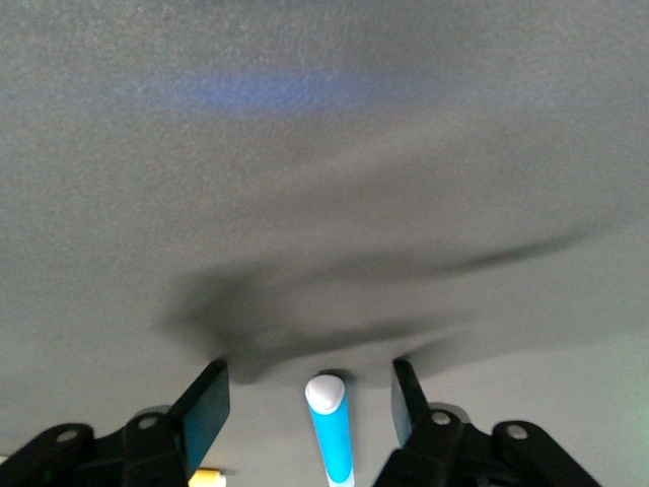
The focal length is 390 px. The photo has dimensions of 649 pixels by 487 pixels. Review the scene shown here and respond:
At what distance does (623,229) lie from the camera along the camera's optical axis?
0.334 ft

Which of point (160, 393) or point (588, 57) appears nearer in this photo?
point (588, 57)

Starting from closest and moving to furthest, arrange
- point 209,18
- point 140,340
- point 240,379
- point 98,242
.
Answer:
point 209,18 < point 98,242 < point 140,340 < point 240,379

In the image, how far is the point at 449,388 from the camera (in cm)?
16.1

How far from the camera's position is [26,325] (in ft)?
0.407

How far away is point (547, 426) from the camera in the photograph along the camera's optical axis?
0.635ft

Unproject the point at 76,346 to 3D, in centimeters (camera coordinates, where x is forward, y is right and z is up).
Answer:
(13.3, -8.6, -3.5)

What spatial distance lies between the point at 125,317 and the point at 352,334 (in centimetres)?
7.3

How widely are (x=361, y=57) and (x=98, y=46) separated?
0.046 metres

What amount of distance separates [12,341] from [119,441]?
0.183 ft

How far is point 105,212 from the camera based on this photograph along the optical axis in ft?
0.308

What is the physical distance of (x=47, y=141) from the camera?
0.080 m

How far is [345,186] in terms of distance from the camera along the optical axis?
90mm

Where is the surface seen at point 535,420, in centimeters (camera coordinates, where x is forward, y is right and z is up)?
(18.8, 10.1, -8.5)

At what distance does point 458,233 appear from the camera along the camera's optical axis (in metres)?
0.102

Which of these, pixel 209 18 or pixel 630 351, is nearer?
pixel 209 18

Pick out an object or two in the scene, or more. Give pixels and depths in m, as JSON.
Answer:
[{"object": "blue marker", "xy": [330, 425], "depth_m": 0.153}]

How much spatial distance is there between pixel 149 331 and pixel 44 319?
0.104 feet
